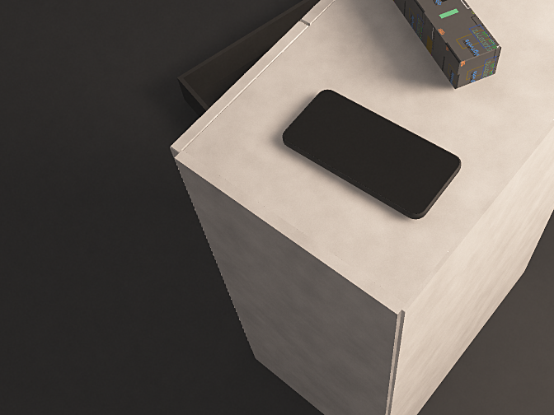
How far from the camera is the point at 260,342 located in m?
1.120

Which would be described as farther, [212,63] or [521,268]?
[212,63]

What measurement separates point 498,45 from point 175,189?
884 millimetres

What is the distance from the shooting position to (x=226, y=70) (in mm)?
1575

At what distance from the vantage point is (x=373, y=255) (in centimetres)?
63.6

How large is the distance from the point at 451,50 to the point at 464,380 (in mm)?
696

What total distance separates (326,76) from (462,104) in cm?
13.9

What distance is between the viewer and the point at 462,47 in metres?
0.691

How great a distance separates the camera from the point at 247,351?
50.06 inches

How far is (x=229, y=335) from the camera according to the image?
128.9 cm

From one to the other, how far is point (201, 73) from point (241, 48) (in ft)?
0.349

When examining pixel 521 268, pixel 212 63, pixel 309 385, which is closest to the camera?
pixel 309 385

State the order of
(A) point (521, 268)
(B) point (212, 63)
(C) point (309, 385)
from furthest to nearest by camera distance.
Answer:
(B) point (212, 63), (A) point (521, 268), (C) point (309, 385)

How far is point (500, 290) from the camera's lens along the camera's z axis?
45.16 inches

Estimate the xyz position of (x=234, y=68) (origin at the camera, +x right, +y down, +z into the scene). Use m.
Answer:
(-0.095, -0.310, 1.588)

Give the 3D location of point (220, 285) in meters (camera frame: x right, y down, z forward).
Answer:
(-0.106, 0.147, 1.341)

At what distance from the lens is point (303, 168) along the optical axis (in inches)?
27.11

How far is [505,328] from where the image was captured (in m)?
1.247

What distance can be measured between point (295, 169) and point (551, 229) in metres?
0.808

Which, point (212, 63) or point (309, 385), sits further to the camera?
point (212, 63)

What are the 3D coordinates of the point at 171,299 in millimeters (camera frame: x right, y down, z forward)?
(-200, 173, 1336)

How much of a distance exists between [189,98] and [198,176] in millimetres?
855
